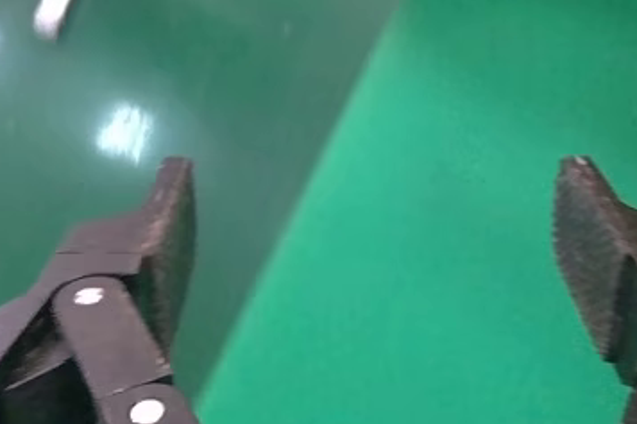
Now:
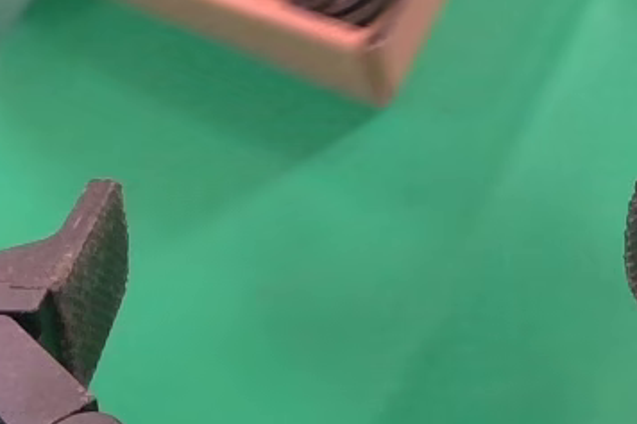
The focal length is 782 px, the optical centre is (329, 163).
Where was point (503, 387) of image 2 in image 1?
out of view
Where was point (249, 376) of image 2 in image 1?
out of view
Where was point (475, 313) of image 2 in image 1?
out of view
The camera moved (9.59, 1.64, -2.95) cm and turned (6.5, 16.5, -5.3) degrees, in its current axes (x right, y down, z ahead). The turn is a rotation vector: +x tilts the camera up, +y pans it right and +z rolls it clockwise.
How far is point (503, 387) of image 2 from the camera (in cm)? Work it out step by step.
Same point in image 1: out of view, so can't triangulate
Depth by eye: about 28.6 cm
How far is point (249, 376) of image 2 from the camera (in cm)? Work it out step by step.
Same point in image 1: out of view, so can't triangulate
Depth by eye: about 31.2 cm
